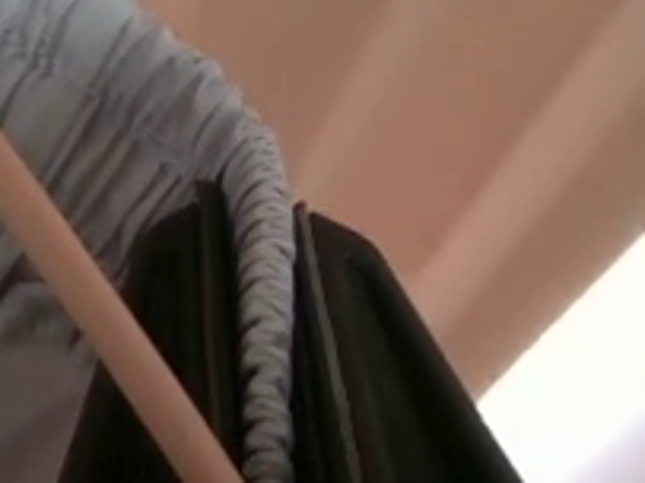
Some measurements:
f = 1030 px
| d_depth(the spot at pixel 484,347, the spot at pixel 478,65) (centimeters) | 31.6 |
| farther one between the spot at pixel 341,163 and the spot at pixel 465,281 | spot at pixel 465,281 |
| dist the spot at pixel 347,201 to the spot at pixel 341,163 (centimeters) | 4.7 |
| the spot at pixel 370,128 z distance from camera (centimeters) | 85.4 |
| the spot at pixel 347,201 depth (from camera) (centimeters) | 90.8 |
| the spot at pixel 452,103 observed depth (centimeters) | 85.8 |
